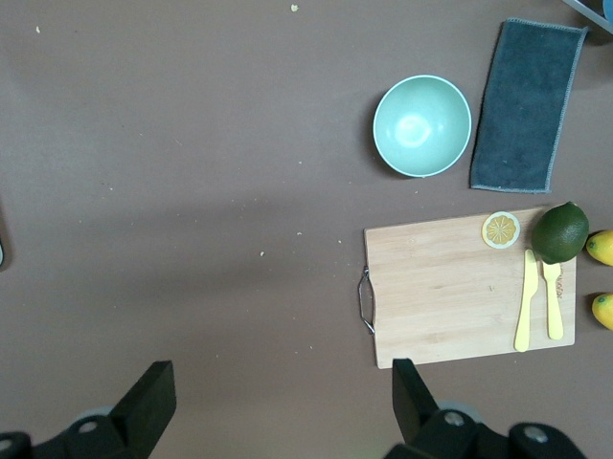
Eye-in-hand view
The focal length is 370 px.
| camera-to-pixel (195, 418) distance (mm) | 636 |
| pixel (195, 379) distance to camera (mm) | 622 |
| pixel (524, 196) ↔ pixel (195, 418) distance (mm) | 654 |
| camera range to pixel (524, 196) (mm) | 569 |
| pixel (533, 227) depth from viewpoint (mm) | 565 |
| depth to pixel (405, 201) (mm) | 568 |
